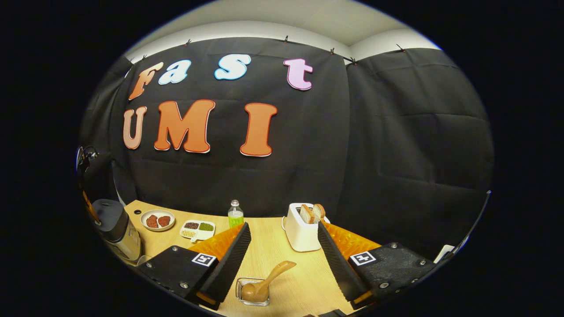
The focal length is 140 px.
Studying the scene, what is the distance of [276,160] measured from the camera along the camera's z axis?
728 millimetres

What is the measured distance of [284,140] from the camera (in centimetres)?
72.5

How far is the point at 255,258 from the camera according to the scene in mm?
372

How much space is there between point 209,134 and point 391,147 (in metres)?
0.924

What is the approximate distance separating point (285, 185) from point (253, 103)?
519mm

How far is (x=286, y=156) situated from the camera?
0.737m

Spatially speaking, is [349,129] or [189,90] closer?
[189,90]

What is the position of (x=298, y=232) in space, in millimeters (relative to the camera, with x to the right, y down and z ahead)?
(51, 267, 414)

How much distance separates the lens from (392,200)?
516 mm

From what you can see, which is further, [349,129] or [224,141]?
[349,129]

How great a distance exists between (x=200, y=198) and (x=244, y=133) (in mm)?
463

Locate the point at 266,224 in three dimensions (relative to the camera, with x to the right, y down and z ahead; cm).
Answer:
(-7.8, 34.6, 62.8)

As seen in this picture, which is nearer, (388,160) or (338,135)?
(388,160)

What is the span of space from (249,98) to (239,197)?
1.916ft

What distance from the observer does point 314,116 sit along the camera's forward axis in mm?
751

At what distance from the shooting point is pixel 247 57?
59.6 cm

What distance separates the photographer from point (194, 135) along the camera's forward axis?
1.979 ft

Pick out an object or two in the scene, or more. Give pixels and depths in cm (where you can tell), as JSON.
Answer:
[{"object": "white toaster", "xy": [301, 233], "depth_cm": 40.3}, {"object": "clear chopstick holder", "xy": [239, 287]}, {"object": "green-labelled bottle", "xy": [235, 215], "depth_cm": 45.8}]
